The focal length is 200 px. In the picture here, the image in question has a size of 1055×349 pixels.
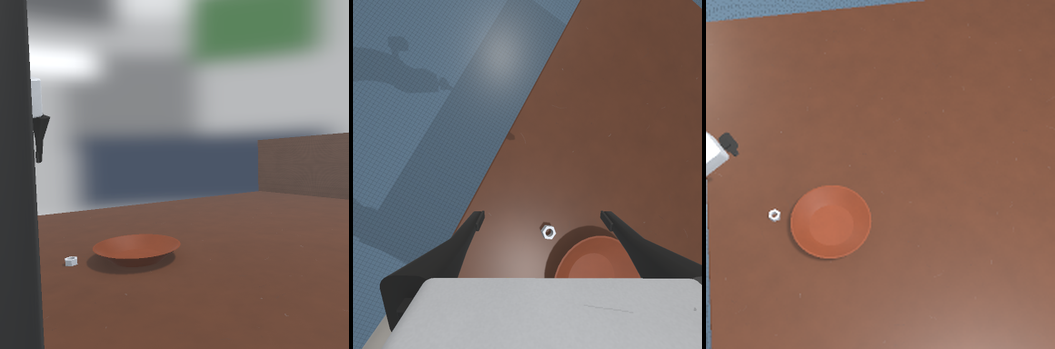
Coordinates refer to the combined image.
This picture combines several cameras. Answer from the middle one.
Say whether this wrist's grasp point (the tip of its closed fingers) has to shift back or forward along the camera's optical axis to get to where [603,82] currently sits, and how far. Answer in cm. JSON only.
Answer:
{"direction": "forward", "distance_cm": 20.8}

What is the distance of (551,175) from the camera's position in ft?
1.084

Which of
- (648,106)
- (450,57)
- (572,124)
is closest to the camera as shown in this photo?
(572,124)

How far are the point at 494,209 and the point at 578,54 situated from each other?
0.300 m

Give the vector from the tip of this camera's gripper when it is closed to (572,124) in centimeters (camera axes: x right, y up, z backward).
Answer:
(6.4, 11.6, -18.9)

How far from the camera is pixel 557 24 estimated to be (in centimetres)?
106.6

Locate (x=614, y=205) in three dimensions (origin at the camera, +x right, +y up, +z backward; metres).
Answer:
(0.153, -0.054, -0.356)

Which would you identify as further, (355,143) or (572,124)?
(355,143)

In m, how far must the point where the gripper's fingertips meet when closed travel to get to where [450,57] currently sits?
1.026

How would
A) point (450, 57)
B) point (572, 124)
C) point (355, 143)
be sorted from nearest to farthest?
point (572, 124), point (355, 143), point (450, 57)

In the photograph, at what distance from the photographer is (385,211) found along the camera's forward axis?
0.836 meters

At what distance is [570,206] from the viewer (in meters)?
0.335

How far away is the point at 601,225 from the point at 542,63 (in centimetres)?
95.2

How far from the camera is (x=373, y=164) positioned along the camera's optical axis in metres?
0.834

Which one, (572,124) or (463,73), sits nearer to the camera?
(572,124)

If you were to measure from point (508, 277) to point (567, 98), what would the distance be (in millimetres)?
303

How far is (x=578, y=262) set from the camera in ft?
1.083

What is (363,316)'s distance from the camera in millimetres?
802

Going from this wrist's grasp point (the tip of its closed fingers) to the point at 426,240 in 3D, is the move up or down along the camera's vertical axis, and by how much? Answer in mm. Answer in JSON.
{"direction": "down", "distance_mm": 253}

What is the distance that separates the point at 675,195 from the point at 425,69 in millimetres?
1031

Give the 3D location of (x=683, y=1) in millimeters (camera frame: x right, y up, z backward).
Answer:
(321, 357, -417)

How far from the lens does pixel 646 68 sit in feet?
1.268

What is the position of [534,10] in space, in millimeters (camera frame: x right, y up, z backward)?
(37, 845, -1038)

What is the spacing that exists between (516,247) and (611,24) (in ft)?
1.408

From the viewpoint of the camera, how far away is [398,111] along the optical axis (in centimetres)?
86.5

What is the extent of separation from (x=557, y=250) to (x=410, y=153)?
0.804 m

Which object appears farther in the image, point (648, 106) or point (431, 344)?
point (648, 106)
